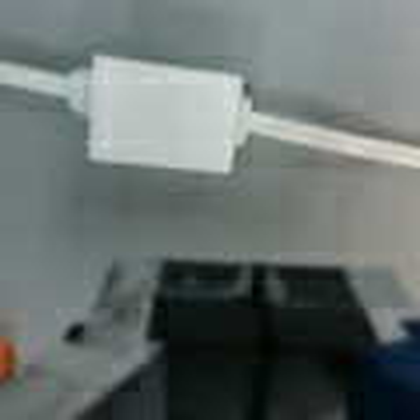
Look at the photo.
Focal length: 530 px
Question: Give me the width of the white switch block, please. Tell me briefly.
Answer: I'd estimate 29 mm.

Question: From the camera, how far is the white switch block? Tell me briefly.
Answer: Looks like 158 mm.

